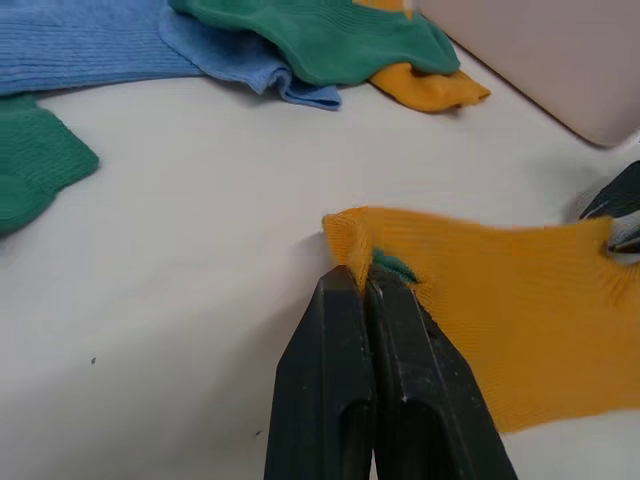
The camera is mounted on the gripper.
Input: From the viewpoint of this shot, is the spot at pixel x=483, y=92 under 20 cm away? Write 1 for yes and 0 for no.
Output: 0
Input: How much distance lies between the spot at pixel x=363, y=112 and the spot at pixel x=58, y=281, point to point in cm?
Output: 16.4
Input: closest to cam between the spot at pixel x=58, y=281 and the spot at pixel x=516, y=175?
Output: spot at pixel x=58, y=281
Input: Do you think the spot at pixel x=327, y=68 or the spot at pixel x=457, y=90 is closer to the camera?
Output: spot at pixel x=327, y=68
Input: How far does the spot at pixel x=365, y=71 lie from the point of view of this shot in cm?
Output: 22.9
